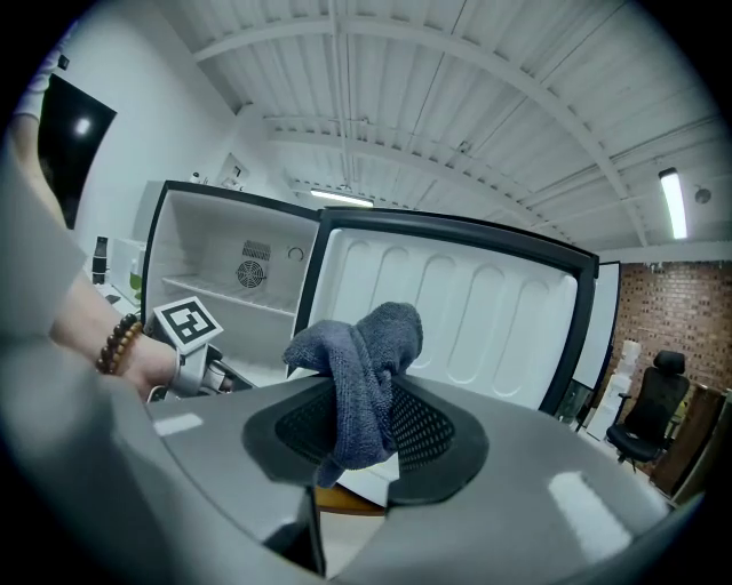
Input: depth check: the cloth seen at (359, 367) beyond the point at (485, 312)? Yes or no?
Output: No
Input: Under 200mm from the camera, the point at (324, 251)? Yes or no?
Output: No
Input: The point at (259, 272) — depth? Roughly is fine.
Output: 47cm
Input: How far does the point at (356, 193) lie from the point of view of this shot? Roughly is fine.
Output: 346cm
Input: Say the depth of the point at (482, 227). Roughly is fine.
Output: 18cm
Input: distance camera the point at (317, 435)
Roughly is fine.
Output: 7cm
